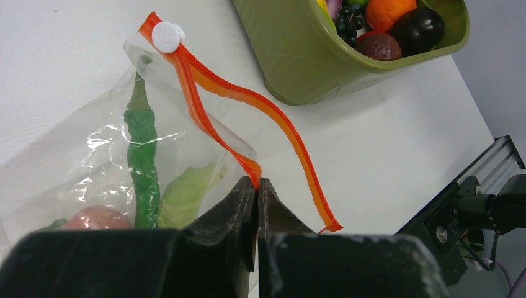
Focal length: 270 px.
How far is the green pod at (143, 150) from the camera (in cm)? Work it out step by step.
Actual size: about 3.1 cm
Opposite edges: (127, 152), (155, 150)
Size in pixels = sqrt((155 - 127)^2 + (152 - 150)^2) = 28 px
Depth = focal length * actual size / size in pixels = 270 * 3.1 / 28 = 29.9 cm
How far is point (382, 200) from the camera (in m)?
0.45
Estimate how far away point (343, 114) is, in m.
0.46
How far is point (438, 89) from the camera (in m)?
0.59
